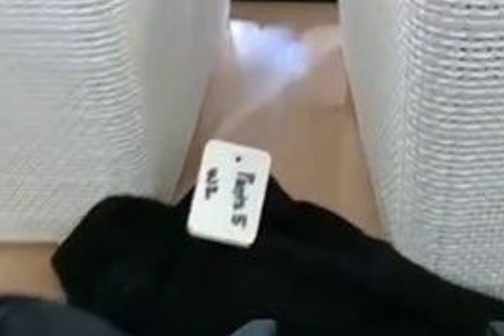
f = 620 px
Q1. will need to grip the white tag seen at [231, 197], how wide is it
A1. 36 millimeters

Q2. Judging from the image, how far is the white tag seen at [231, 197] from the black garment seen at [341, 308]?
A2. 80 millimeters

